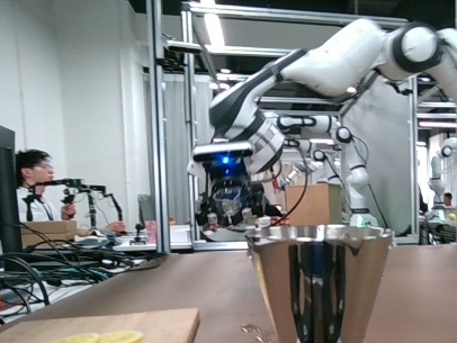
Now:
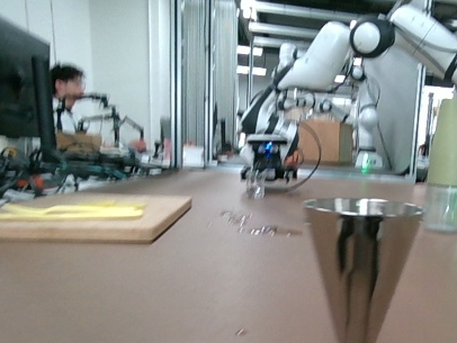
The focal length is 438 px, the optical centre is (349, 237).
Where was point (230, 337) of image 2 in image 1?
out of view
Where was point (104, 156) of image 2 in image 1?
[79, 250]
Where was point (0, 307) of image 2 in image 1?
out of view
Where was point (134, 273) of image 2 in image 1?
out of view
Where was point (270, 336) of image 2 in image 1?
out of view
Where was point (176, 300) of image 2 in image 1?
out of view
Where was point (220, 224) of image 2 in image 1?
out of view
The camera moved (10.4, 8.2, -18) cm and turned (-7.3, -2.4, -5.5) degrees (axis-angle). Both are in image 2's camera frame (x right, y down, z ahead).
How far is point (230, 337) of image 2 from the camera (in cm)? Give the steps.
Same point in image 1: out of view, so can't triangulate
Estimated depth ≈ 31.0 cm
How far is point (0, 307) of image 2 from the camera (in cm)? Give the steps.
Same point in image 1: out of view, so can't triangulate
Estimated depth ≈ 33.1 cm
